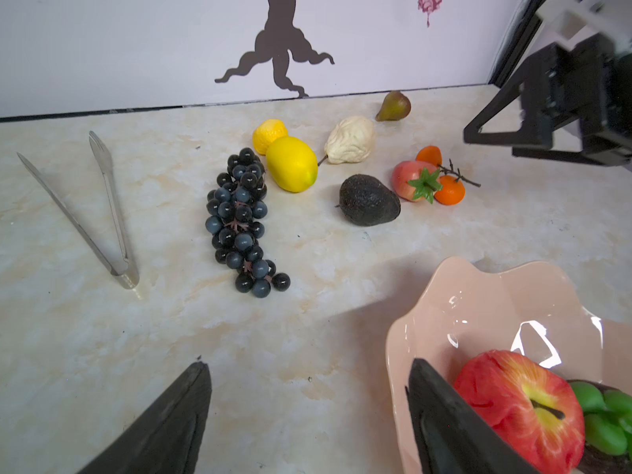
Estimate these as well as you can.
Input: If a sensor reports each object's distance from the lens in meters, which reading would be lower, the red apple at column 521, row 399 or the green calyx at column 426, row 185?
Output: the red apple
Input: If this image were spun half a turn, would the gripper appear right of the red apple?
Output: yes
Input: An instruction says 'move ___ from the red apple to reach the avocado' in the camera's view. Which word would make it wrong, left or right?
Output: right
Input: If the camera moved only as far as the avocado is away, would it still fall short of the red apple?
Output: no
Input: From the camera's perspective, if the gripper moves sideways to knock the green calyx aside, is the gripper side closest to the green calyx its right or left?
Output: right
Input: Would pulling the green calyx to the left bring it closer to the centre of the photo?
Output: yes
